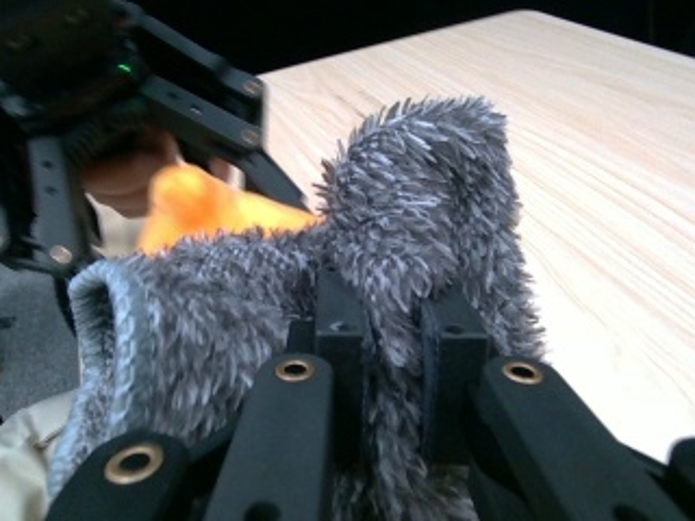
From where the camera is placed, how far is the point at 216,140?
0.173 meters

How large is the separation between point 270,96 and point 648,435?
444mm

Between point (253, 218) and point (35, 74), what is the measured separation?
0.094m

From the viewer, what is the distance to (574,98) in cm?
44.3

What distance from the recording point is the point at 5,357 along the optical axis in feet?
3.843

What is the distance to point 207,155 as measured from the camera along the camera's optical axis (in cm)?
19.5

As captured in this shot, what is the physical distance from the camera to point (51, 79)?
0.165 metres

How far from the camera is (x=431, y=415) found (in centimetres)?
7.8

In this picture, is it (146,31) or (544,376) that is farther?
(146,31)

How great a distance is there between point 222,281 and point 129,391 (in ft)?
0.086

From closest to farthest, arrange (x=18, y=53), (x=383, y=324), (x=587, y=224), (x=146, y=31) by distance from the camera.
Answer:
(x=383, y=324)
(x=18, y=53)
(x=146, y=31)
(x=587, y=224)

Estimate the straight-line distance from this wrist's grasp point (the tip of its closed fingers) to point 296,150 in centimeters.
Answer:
31.9

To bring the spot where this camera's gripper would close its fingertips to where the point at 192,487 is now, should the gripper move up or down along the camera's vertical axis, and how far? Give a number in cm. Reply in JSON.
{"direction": "down", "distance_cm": 2.2}

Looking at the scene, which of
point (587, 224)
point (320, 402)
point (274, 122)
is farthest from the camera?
point (274, 122)

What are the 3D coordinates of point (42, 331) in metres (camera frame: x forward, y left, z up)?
(1.232, 0.817, -0.189)

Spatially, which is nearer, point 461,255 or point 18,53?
point 461,255

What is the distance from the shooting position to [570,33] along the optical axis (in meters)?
0.572

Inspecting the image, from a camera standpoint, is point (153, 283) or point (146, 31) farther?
point (146, 31)

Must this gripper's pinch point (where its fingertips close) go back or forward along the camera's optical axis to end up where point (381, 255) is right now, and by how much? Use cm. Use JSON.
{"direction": "back", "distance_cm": 2.5}

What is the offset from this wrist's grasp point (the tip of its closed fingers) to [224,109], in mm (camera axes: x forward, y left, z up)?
(73, 54, 66)

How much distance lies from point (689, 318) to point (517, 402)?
0.241 m

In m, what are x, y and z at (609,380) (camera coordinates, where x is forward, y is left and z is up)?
(0.224, -0.123, -0.057)

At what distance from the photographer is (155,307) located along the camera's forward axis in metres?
0.084

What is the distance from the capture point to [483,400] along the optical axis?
0.225 ft

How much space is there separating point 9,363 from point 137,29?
1.295 metres

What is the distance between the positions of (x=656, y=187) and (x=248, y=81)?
0.296 m

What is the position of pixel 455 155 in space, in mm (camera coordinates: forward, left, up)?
(93, -21, 21)
